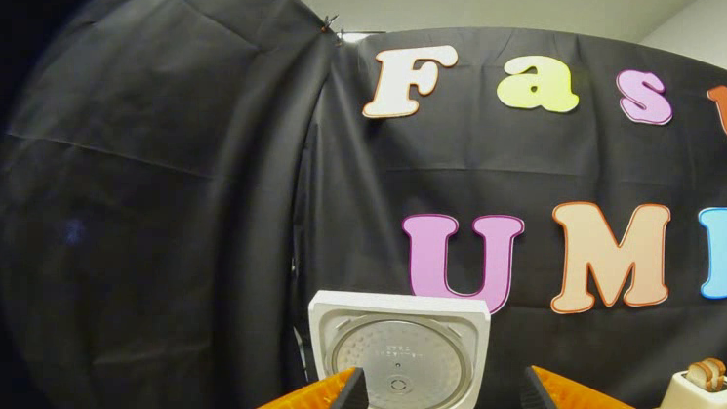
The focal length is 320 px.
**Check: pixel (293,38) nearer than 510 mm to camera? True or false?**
false

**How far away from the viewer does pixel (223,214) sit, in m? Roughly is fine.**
0.64

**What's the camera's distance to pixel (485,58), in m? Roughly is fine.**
0.82

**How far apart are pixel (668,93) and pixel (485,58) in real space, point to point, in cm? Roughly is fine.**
59

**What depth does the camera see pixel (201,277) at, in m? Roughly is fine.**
0.57

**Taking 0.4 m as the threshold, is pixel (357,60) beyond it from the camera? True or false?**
true

